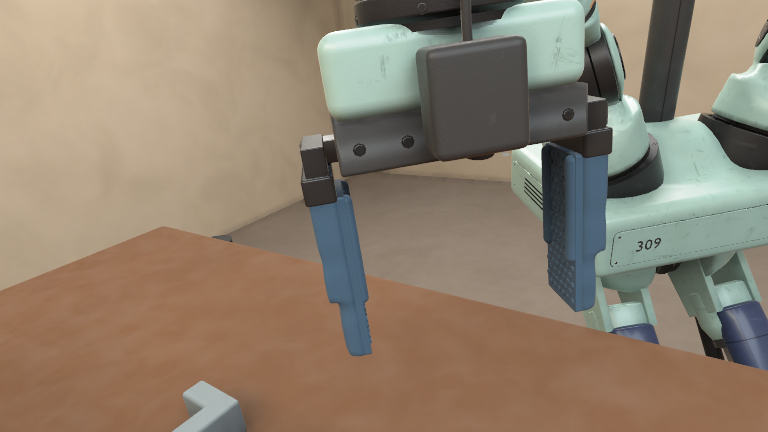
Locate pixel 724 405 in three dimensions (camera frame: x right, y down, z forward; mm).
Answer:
(242, 135, 342)

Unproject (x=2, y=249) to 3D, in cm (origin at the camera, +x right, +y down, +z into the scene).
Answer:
(-178.0, 15.6, 224.2)

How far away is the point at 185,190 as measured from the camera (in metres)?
2.928

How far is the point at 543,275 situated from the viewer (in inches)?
83.62

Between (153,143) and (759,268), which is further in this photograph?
(153,143)

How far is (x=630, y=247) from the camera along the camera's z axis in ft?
2.074

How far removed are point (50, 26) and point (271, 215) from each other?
1652 mm

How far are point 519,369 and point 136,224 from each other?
2.765 metres

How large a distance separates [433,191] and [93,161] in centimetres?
209.0

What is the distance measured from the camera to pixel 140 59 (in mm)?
2636

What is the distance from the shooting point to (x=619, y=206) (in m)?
0.631

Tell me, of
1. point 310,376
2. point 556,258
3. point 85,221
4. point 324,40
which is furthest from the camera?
point 85,221

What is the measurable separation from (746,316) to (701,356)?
0.474m

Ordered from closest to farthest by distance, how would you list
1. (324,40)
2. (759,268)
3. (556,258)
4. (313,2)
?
1. (324,40)
2. (556,258)
3. (759,268)
4. (313,2)

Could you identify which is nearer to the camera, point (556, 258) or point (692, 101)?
point (556, 258)

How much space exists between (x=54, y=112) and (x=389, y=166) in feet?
9.006

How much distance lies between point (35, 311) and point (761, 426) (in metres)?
0.785

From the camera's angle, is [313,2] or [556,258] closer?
[556,258]

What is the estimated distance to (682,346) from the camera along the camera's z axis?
1.575m

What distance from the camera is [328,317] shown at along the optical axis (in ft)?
1.722

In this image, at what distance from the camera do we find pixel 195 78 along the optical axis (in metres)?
2.900

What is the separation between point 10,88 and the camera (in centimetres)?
219.9

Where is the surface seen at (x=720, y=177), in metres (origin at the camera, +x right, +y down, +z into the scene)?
(0.465, -0.053, 0.665)
